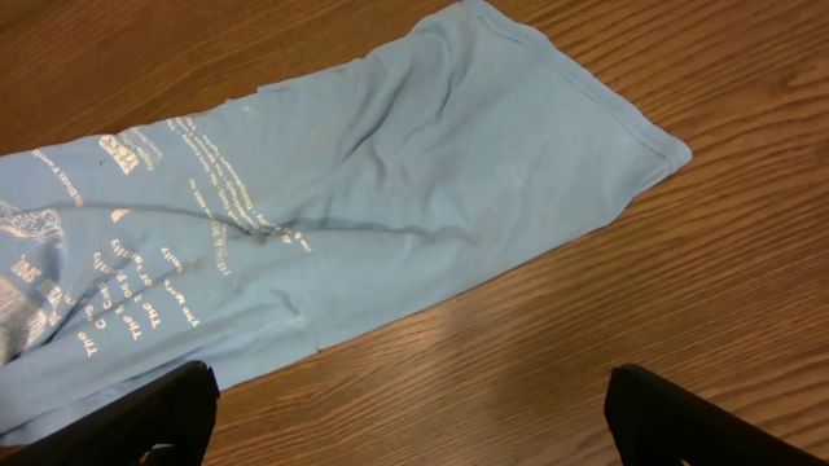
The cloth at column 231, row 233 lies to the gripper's left.
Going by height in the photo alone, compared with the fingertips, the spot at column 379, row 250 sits higher.
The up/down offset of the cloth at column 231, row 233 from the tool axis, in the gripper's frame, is 0.073 metres down.
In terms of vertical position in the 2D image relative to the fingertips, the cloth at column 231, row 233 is further up.
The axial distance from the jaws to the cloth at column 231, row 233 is 0.238 metres.
